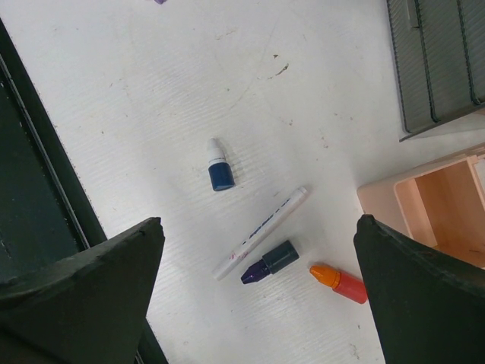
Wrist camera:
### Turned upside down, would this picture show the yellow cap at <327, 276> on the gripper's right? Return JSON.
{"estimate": "no"}

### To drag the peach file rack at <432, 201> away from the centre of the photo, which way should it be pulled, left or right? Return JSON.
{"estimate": "right"}

